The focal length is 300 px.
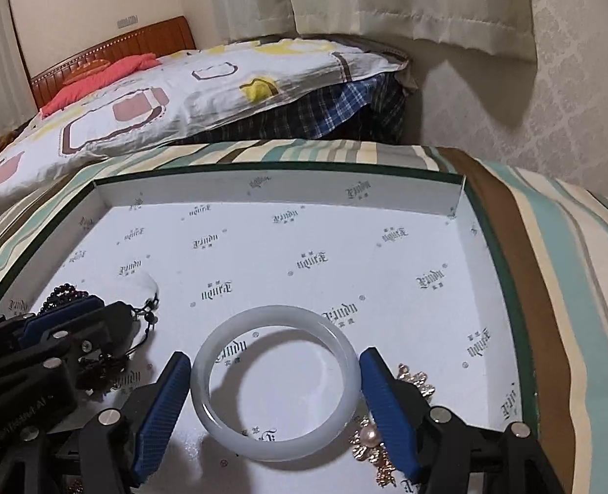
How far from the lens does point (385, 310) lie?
15.0cm

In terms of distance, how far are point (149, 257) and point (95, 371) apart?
0.10 metres

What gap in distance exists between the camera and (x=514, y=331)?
105 mm

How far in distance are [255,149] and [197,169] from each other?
97 mm

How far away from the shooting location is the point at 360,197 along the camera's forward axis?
21.2 centimetres

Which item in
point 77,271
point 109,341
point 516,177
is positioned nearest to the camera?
point 109,341

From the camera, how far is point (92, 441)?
5.0cm

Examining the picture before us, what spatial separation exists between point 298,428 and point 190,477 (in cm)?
5.1

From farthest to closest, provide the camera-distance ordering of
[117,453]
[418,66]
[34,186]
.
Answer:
[418,66]
[34,186]
[117,453]

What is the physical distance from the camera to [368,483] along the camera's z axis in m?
0.09

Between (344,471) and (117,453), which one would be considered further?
(344,471)

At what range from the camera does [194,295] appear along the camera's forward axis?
167 mm

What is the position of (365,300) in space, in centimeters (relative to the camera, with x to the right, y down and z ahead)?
(3.3, 2.8, 15.6)

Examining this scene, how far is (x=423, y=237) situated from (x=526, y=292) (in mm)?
79

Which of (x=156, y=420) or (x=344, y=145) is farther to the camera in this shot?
(x=344, y=145)

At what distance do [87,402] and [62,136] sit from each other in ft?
2.20

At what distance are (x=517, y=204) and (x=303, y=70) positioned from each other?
595 mm

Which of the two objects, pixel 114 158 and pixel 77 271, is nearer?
pixel 77 271

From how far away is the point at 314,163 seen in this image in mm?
204

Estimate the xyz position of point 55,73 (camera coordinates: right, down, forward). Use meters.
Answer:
(-1.879, -1.483, 1.459)

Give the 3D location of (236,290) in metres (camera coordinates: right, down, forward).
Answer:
(-0.038, 0.025, 0.167)

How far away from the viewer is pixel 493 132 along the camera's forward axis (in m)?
0.62

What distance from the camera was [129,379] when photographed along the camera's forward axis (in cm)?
12.5
